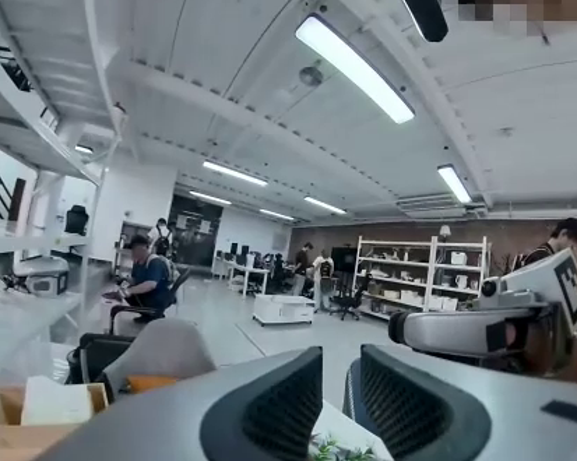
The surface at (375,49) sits 140 cm from the camera.
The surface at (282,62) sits 182 cm from the camera.
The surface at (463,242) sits 325 cm from the camera.
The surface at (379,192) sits 402 cm from the camera.
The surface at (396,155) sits 282 cm from the camera.
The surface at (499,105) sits 129 cm from the camera.
